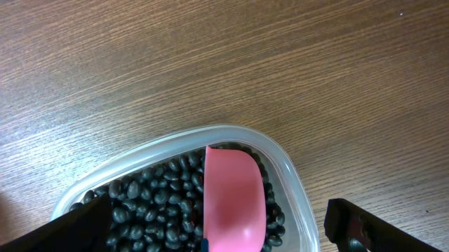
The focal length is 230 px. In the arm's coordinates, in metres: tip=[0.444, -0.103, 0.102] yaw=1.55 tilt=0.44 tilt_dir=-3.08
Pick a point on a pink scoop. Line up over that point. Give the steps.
Pink scoop: at (234, 195)
Spot straight below the gripper: (224, 186)
Gap right in the picture ~ 0.005 m
Gap up in the picture ~ -0.005 m
Picture right, in the arm's axes = (cos(yaw), sin(yaw)) = (cos(1.55), sin(1.55)) = (0.021, 1.000)
Picture up, in the arm's axes = (-sin(yaw), cos(yaw)) = (-1.000, 0.021)
Move = gap right * picture right + gap up * picture up = 0.005 * (0.021, 1.000) + (-0.005) * (-1.000, 0.021) = (0.005, 0.005) m
New position = tip + move = (0.444, -0.103) + (0.005, 0.005) = (0.449, -0.098) m
Length of the move = sqrt(0.005**2 + 0.005**2) = 0.007 m
Lined up already (within 0.02 m)? 0.007 < 0.02, so yes
